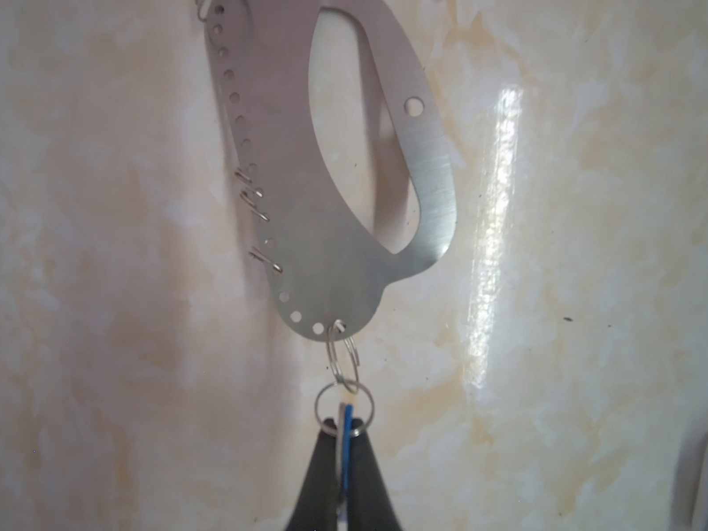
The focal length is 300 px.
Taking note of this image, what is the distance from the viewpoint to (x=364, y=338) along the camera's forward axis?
0.154 metres

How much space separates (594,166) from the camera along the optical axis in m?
0.145

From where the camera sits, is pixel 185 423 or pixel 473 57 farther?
pixel 185 423

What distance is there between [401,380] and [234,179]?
127 millimetres

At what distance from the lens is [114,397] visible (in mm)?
155

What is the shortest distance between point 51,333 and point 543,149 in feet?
0.858

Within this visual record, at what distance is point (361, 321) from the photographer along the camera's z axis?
0.468 ft

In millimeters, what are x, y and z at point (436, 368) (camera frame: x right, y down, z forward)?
(43, 50, 157)

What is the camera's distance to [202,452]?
161mm

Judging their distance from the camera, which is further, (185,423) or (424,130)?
(185,423)

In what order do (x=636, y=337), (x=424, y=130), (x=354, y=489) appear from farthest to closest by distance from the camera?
1. (x=636, y=337)
2. (x=424, y=130)
3. (x=354, y=489)

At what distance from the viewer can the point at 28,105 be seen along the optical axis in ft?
0.437

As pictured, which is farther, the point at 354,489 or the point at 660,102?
the point at 660,102

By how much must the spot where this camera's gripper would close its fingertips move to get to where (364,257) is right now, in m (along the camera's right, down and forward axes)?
(0.010, -0.054, 0.049)

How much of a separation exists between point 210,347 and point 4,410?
122 mm

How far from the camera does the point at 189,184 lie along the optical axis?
141 millimetres

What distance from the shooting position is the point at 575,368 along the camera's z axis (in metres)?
0.159

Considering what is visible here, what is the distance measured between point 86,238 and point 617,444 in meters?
0.294

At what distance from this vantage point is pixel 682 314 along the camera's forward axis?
6.18 inches

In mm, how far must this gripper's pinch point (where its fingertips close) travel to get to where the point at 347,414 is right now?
10

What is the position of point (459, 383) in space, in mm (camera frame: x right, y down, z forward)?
(55, 58, 159)

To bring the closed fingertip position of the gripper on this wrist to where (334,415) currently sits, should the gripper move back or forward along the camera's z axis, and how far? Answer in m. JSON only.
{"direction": "forward", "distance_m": 0.066}

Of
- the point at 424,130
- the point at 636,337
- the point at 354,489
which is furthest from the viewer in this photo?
the point at 636,337

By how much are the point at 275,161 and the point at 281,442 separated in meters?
0.138

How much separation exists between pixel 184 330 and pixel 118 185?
0.242ft

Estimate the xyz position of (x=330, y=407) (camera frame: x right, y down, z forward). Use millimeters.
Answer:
(-13, 71, 159)

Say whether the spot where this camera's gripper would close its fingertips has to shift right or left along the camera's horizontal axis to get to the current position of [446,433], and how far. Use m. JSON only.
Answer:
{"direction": "right", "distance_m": 0.055}
